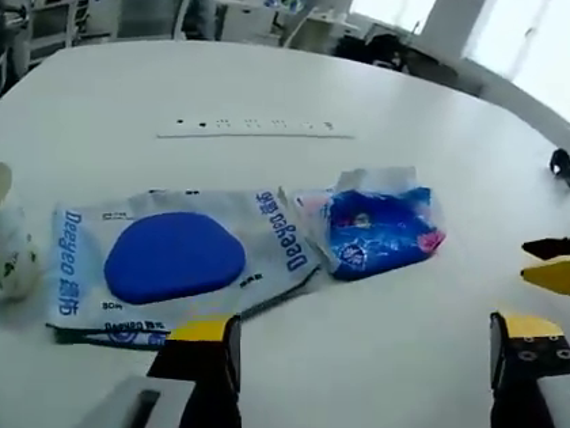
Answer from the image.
Input: please estimate depth for the white table @ (342,364)
In millimeters, please.
Output: 174 mm
Input: i need the depth for the wipes pack @ (174,258)
In millimeters, please.
Output: 200 mm
Input: What's the distance from my viewpoint to the spot at pixel (177,189)? In millimeters, please.
Output: 272 mm
Input: Could you tell me how far apart the spot at pixel (177,189) and the wipes pack @ (174,258) really are? In millimeters, please.
Output: 94 mm
Input: Judging from the image, how far is the spot at pixel (434,260) from the white table @ (342,364)? In millimeters, please.
Output: 154 mm
Input: From the camera's point of view, is the spot at pixel (205,143) more than 800 mm away? Reply YES or NO.
Output: NO
